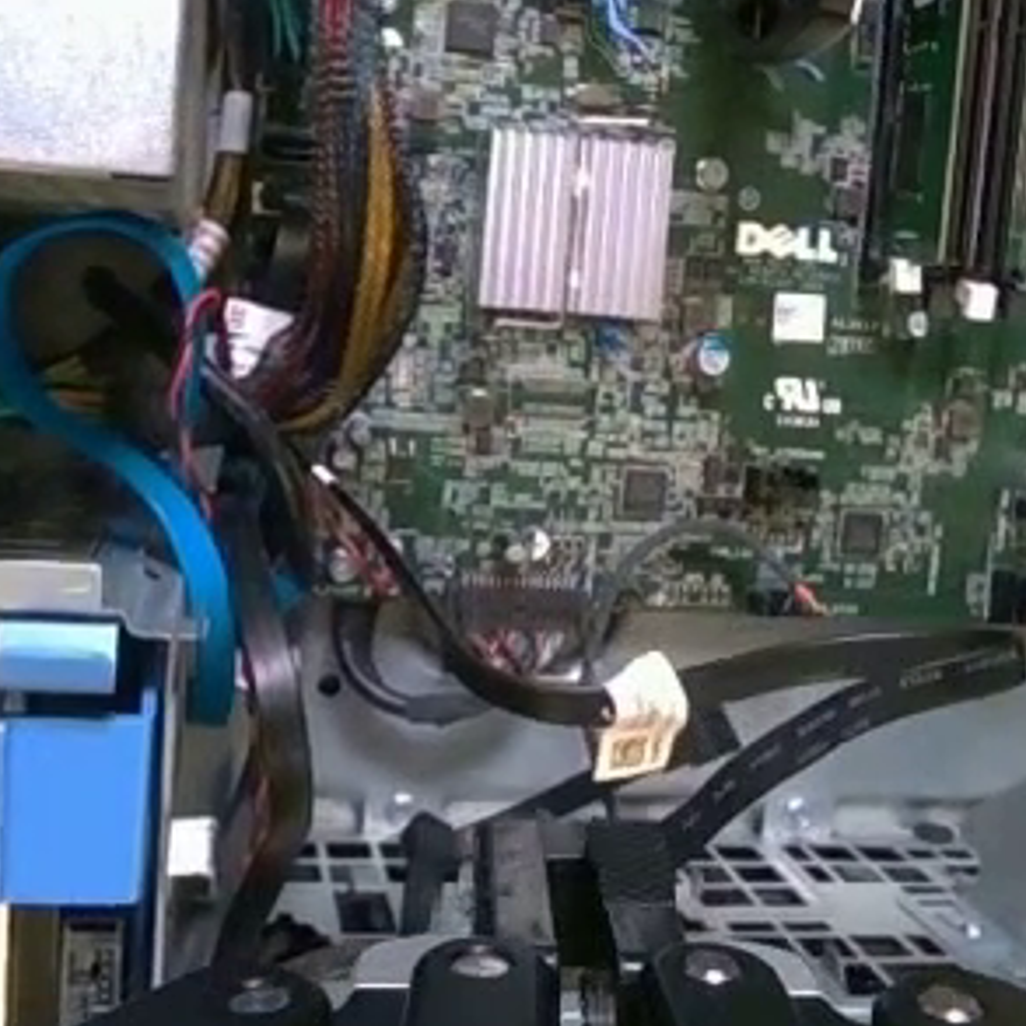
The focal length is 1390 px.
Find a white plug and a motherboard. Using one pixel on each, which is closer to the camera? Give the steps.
White plug: at (635, 723), depth ≈ 22.9 cm
Motherboard: at (803, 474), depth ≈ 33.5 cm
Compare the depths: 22.9 < 33.5
Answer: white plug
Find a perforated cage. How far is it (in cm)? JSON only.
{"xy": [873, 908], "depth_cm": 32.2}
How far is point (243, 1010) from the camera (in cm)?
10.8
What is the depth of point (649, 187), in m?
0.319
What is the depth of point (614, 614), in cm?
34.2
